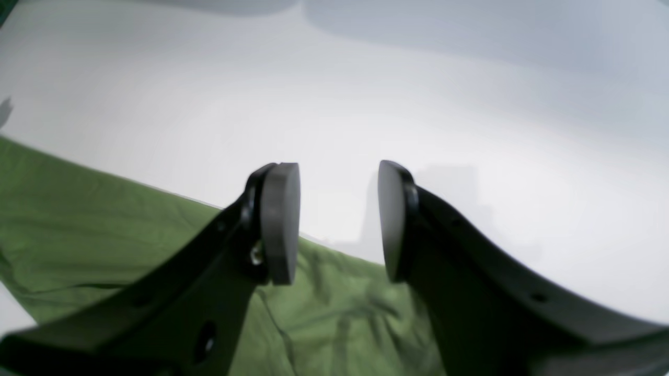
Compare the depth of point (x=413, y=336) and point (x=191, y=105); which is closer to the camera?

point (x=413, y=336)

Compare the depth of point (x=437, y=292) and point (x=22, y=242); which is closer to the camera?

point (x=437, y=292)

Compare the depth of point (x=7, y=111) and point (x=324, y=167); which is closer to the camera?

point (x=324, y=167)

